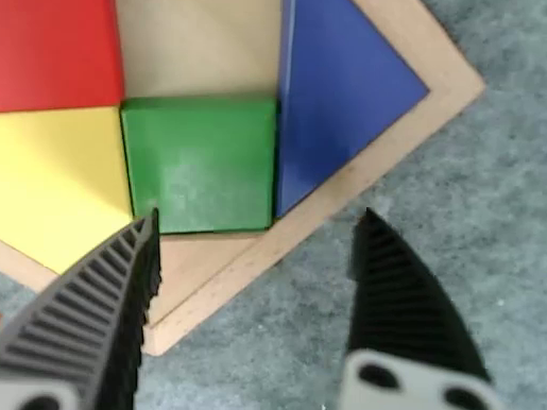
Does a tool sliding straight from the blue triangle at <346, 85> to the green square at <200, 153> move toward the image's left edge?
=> yes
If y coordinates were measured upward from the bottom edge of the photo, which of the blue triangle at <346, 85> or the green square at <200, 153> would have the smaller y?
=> the green square
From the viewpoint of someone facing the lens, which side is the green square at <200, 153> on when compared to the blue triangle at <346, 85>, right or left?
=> right
